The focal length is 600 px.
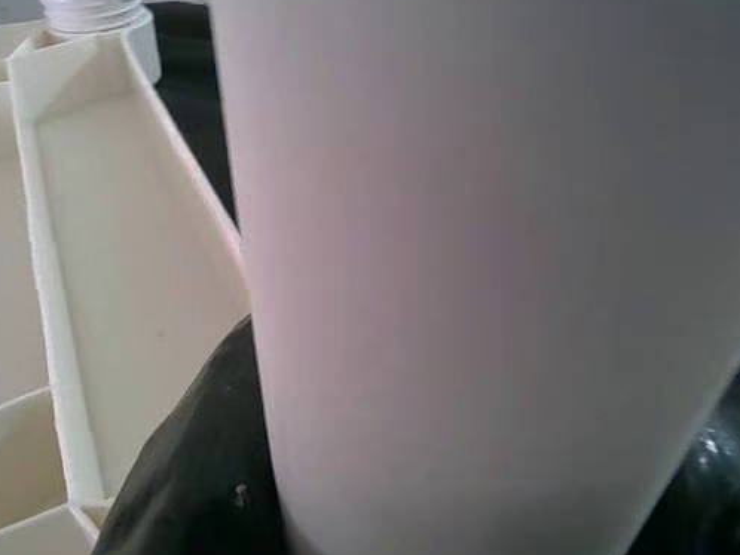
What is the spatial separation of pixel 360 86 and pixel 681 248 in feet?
0.09

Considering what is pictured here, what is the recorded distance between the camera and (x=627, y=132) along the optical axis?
0.137 ft

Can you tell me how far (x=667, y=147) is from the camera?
0.139ft

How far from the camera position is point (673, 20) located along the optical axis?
3.8 cm

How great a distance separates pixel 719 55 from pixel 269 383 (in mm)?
45

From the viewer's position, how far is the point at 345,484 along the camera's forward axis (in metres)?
0.06

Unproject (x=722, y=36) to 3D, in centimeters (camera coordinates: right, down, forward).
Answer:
(2.3, -1.6, 3.8)

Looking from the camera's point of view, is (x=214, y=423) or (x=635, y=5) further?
(x=214, y=423)

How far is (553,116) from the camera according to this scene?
0.136 ft

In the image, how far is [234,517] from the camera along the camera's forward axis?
0.188 feet

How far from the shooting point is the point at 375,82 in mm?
44

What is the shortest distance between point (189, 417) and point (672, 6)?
56mm

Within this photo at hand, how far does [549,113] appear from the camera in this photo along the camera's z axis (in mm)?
41

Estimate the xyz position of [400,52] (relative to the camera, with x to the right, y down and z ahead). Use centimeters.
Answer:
(0.2, -1.6, 4.2)

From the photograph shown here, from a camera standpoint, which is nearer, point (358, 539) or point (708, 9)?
point (708, 9)

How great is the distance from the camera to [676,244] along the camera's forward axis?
0.154 feet

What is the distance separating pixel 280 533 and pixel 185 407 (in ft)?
0.05

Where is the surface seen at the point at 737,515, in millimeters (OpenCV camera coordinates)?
(35, 22, 57)

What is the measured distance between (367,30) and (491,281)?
0.072ft
